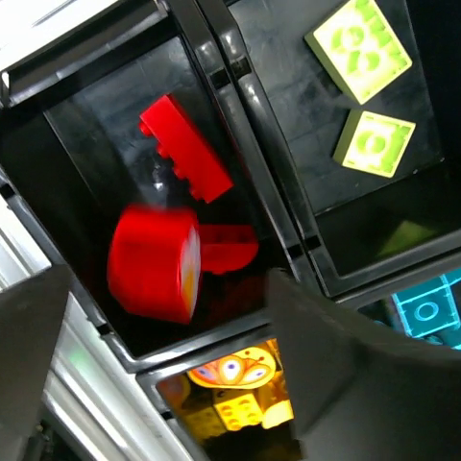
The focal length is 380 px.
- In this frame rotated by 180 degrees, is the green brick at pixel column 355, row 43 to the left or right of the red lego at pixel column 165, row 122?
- Left
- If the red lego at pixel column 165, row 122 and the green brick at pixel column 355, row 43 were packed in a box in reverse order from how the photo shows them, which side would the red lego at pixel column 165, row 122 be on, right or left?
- Right
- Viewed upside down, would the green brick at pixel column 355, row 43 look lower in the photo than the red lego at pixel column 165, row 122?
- Yes
